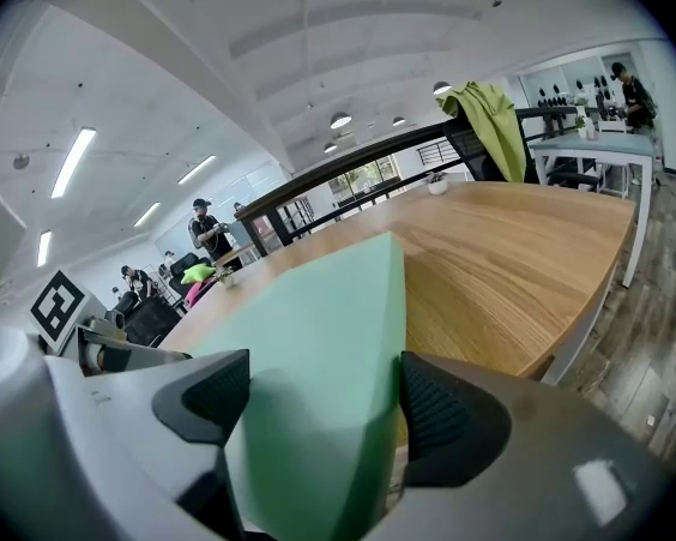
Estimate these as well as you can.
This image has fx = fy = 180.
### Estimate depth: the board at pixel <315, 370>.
~9.0 cm

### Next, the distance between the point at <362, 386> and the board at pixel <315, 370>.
~2.9 cm

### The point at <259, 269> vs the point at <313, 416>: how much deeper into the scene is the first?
~59.6 cm

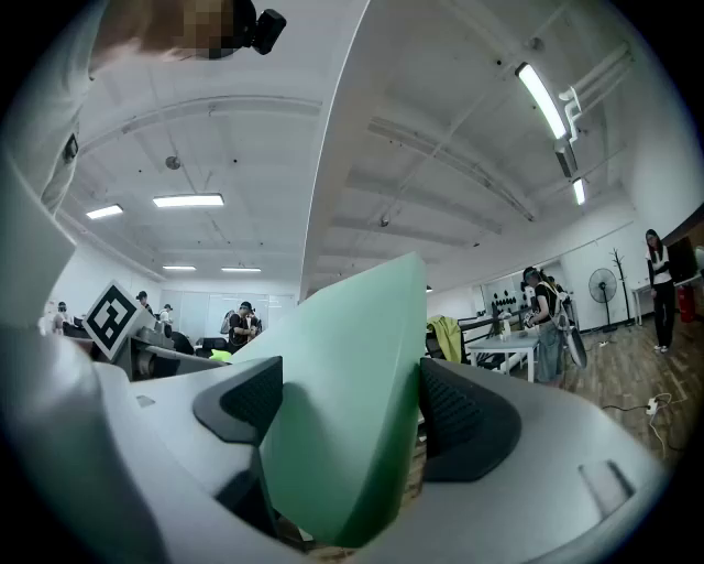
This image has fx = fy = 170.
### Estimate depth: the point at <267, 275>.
~536.7 cm

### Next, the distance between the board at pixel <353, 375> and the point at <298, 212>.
~391.6 cm

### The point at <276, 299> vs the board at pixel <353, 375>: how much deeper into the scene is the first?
~528.6 cm

